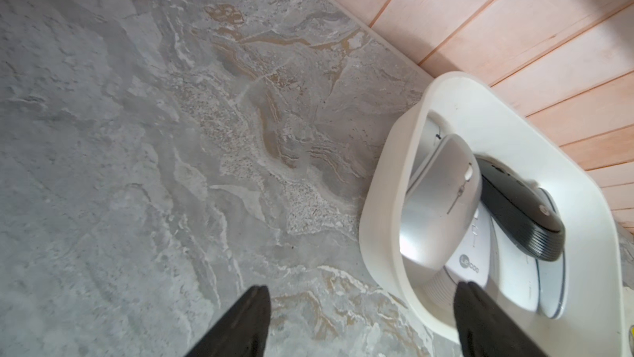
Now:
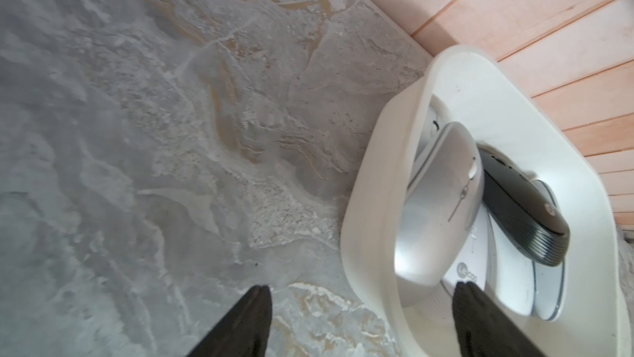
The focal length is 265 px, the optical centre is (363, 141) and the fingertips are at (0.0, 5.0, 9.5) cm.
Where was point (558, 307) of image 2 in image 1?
[561, 304]
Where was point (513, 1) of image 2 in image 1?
[502, 33]
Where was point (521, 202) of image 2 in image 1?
[517, 204]
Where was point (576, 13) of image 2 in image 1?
[559, 41]
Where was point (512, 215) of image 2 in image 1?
[510, 216]
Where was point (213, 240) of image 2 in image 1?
[261, 226]
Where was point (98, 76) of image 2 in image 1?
[186, 104]
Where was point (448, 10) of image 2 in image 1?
[448, 42]
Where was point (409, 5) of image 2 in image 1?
[414, 40]
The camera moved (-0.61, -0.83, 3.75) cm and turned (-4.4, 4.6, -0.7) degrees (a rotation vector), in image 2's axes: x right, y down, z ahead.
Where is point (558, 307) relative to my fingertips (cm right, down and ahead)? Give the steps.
Match in image 1: (561, 304)
Lens distortion: small
Without the rotation = (561, 304) rotated by (4.4, -4.6, 0.7) degrees = (521, 272)
Shift in x = 521 - 558 = -37 px
Pixels from centre = 521 - 363 = 158 px
Depth = (focal length * move right - pixels from centre * move ahead) / shift = (265 * (-0.61) - 158 * 3.75) / (-37) = (-161.65 - 592.5) / (-37) = -754.15 / (-37) = 20.4 cm
Right of the camera ≈ 15.1 cm
Down from the camera ≈ 12.0 cm
From the fingertips = (right, down, depth) - fingertips = (15.1, 12.0, 20.4) - (0.0, 5.0, 9.5) = (15.1, 7.0, 10.9) cm
If I closed now, would that point be between the fingertips? no
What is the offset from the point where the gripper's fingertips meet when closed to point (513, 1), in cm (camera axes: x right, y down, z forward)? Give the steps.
Match in image 1: (502, 33)
Lens distortion: small
Without the rotation = (502, 33) rotated by (4.4, -4.6, 0.7) degrees = (481, 15)
Shift in x = 481 - 513 = -32 px
Pixels from centre = 481 - 363 = 118 px
Depth = (focal length * move right - pixels from centre * move ahead) / shift = (265 * (-0.61) - 118 * 3.75) / (-32) = (-161.65 - 442.5) / (-32) = -604.15 / (-32) = 18.9 cm
Right of the camera ≈ 10.8 cm
Down from the camera ≈ -9.4 cm
From the fingertips = (right, down, depth) - fingertips = (10.8, -9.4, 18.9) - (0.0, 5.0, 9.5) = (10.8, -14.4, 9.4) cm
If I closed now, would that point be between the fingertips? no
